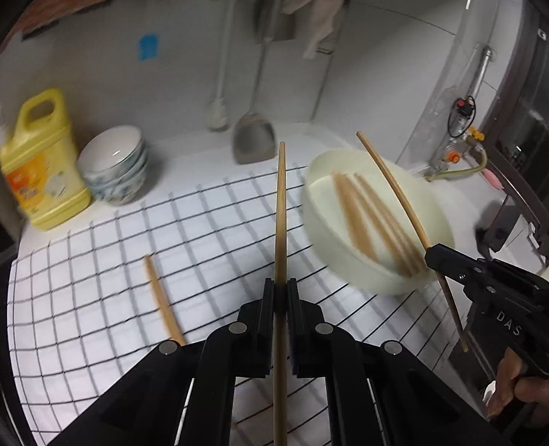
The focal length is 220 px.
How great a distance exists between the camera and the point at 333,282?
0.972ft

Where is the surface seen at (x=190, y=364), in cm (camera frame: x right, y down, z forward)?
(-3.0, 5.0, 6.4)

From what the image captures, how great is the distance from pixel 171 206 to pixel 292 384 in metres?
0.293

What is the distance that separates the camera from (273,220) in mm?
349

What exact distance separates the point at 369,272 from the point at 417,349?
15.7 centimetres

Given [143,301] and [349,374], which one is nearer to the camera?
[349,374]

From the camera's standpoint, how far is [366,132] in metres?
0.451

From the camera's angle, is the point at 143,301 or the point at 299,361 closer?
the point at 299,361

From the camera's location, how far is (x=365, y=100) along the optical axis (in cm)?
41.9

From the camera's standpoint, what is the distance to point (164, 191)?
0.351 m

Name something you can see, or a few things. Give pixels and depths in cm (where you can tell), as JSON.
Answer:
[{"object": "wooden chopstick", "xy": [281, 218]}, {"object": "metal spatula", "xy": [253, 138], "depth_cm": 39.7}, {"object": "yellow detergent jug", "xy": [43, 164]}, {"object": "cream bowl", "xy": [324, 218]}, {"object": "checked cloth", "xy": [98, 277], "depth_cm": 22.5}]

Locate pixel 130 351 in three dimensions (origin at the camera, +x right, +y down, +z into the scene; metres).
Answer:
(-0.164, 0.142, 0.182)

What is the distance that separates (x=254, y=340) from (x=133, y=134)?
0.346 metres

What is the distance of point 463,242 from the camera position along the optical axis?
0.433 m

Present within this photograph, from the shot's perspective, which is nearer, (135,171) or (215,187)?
(135,171)

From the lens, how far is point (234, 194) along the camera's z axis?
358 millimetres

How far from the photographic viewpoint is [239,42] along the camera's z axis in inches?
12.01

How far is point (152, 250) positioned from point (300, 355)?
272 millimetres
